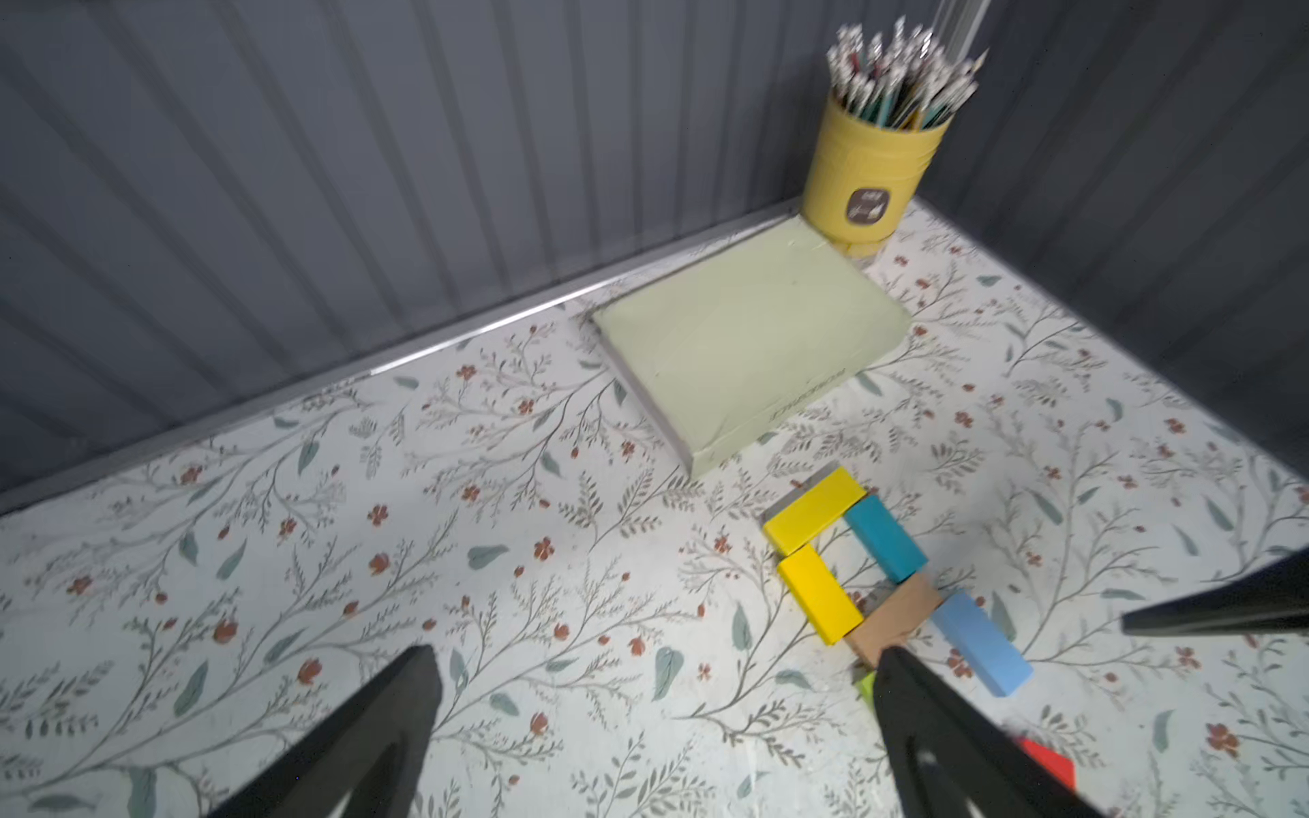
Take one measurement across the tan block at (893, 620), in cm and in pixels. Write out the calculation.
Actual span ~ 7.6 cm
Edge pixels: (858, 654), (932, 585)
Apparent span = sqrt((932 - 858)**2 + (654 - 585)**2) = 101 px
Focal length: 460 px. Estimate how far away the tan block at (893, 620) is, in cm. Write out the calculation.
Depth = focal length * actual span / apparent span = 460 * 7.6 / 101 = 34.6 cm
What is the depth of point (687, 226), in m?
0.60
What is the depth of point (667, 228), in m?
0.58
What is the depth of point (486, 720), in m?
0.30
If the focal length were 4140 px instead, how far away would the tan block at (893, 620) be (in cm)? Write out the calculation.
Depth = focal length * actual span / apparent span = 4140 * 7.6 / 101 = 311.5 cm
